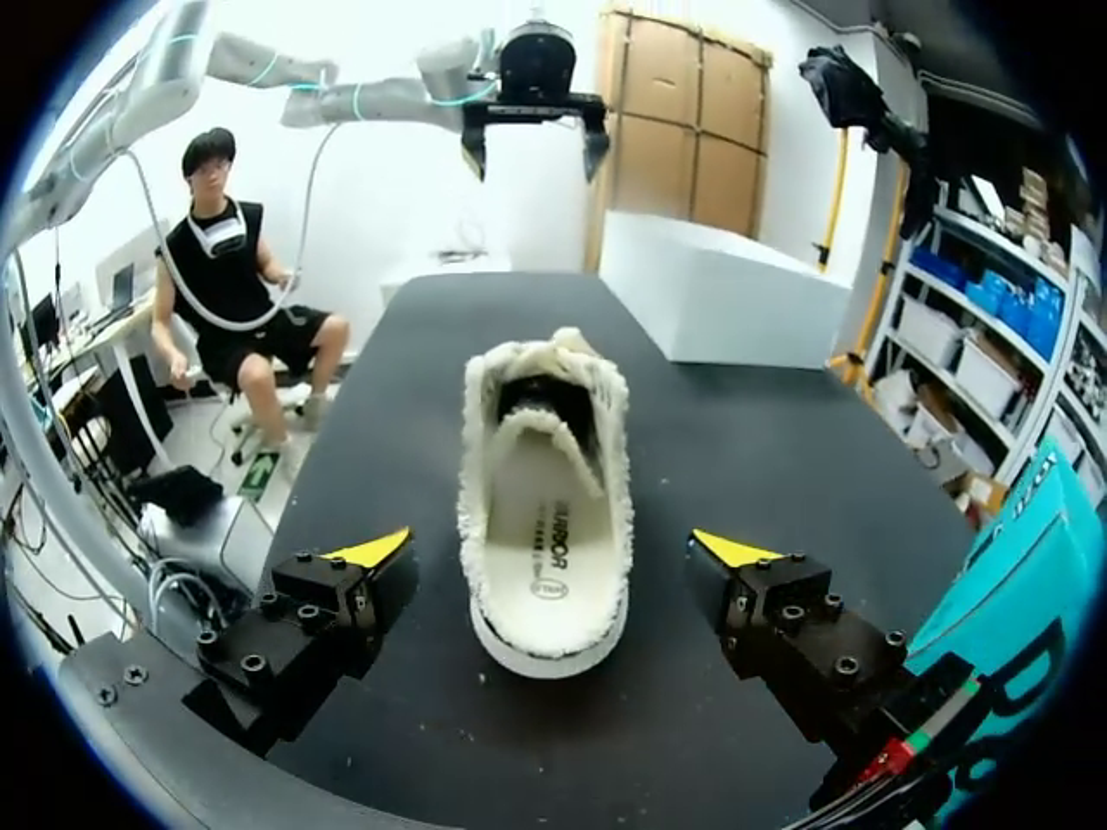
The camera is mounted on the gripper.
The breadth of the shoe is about 8.1 centimetres.
